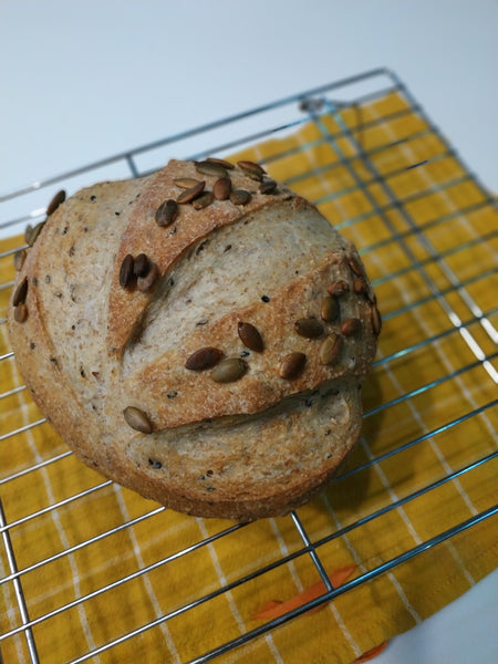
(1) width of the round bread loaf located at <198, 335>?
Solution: About 14.0 centimetres, judging by the image.
